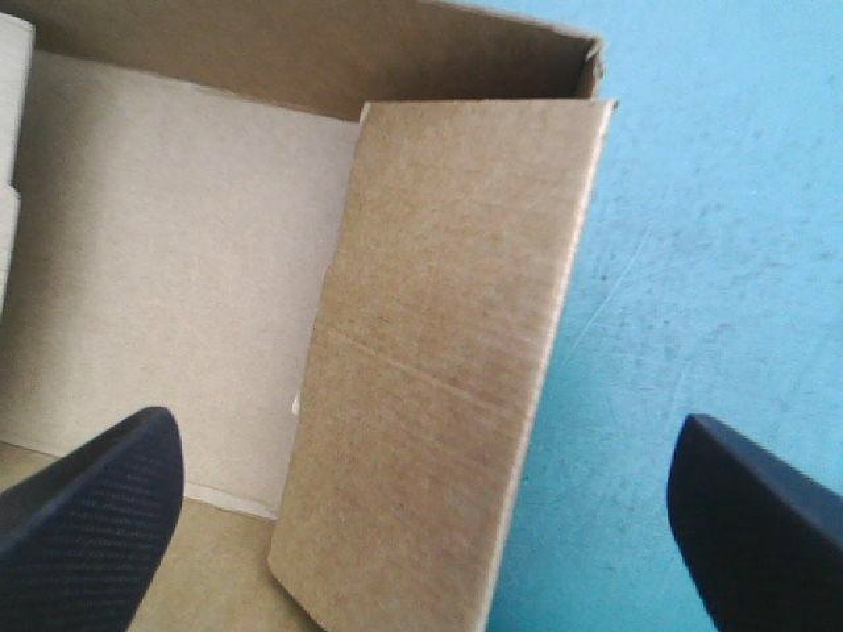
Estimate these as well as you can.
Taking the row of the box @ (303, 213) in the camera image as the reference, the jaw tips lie below it.
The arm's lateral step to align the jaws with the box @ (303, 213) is 5.3 centimeters to the left.
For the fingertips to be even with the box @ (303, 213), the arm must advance 17.6 centimeters.
